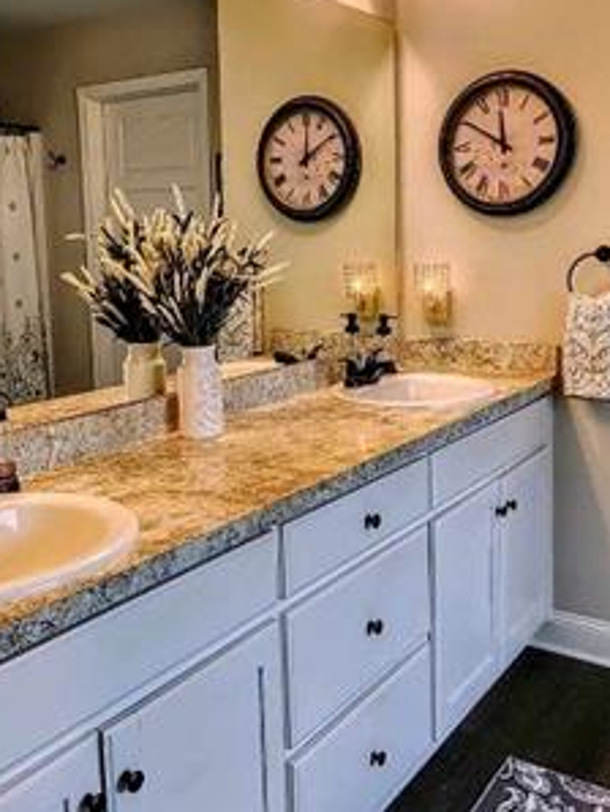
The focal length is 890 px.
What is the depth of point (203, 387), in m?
2.154
